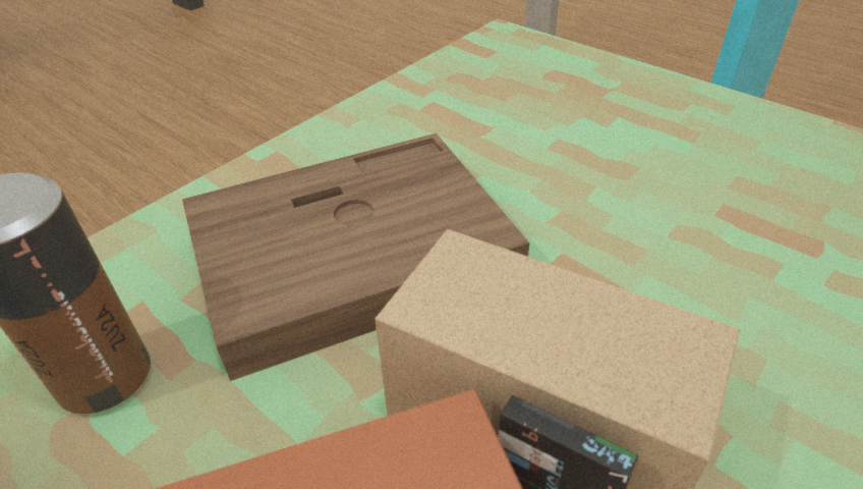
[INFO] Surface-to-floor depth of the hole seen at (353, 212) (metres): 0.003 metres
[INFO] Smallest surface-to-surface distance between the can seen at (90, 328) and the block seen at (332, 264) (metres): 0.041 metres
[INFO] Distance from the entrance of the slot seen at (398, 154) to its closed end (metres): 0.005 metres
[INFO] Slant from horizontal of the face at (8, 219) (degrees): 1 deg
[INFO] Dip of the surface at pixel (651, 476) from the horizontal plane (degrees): 90 deg
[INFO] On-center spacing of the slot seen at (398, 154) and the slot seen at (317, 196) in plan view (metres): 0.076 metres
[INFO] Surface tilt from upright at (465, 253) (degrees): 90 deg
